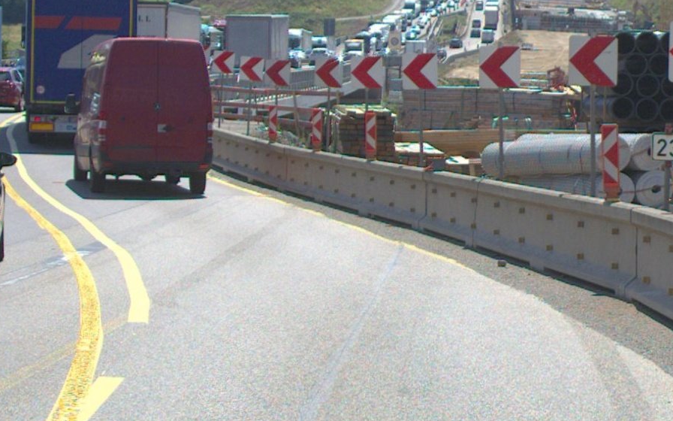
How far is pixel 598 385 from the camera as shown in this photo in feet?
49.9

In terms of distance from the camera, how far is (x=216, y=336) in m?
18.4

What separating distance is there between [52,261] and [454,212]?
26.3 feet

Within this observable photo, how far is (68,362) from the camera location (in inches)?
638

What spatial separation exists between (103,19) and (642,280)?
39195 mm

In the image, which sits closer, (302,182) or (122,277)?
(122,277)

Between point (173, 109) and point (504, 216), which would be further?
point (173, 109)

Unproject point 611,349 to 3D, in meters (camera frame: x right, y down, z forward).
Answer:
(1.89, 0.94, 17.62)

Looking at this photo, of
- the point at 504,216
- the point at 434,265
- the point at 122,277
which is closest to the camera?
the point at 122,277

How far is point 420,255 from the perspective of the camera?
93.4ft

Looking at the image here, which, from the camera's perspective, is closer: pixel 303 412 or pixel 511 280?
pixel 303 412

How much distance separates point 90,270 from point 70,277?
1.29 meters

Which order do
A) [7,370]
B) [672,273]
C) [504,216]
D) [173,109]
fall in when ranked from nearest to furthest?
1. [7,370]
2. [672,273]
3. [504,216]
4. [173,109]

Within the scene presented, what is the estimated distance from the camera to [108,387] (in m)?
14.8

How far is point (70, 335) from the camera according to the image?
18015mm

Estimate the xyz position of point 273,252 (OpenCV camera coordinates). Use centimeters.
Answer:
(-69, 46, 2834)

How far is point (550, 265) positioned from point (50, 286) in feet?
19.0

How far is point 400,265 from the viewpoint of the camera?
27.0 m

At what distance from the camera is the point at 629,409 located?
14.0 meters

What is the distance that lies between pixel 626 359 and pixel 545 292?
6.07m

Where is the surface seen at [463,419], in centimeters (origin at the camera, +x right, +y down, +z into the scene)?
(66, 108, 1339)

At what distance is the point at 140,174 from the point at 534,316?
24432 millimetres

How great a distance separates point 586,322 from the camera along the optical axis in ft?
65.1
